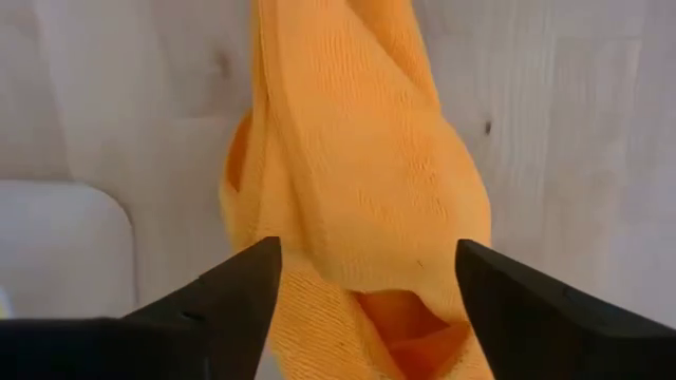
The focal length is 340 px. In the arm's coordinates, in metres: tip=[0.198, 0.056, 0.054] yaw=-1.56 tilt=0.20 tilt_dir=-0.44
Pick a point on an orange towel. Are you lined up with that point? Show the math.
Orange towel: at (359, 201)
Going straight down, the gripper lands at: (372, 247)
Error right in the picture ~ -0.004 m
Error up in the picture ~ 0.014 m
Picture right, in the arm's axes = (cos(yaw), sin(yaw)) = (cos(-1.56), sin(-1.56)) = (0.011, -1.000)
Picture up, in the arm's axes = (-sin(yaw), cos(yaw)) = (1.000, 0.011)
Move = error right * picture right + error up * picture up = -0.004 * (0.011, -1.000) + 0.014 * (1.000, 0.011) = (0.014, 0.004) m
Target = tip + move = (0.198, 0.056) + (0.014, 0.004) = (0.212, 0.060) m
Distance to move = sqrt(0.014**2 + 0.004**2) = 0.015 m
Lined up (within 0.02 m)? 0.015 < 0.02, so yes
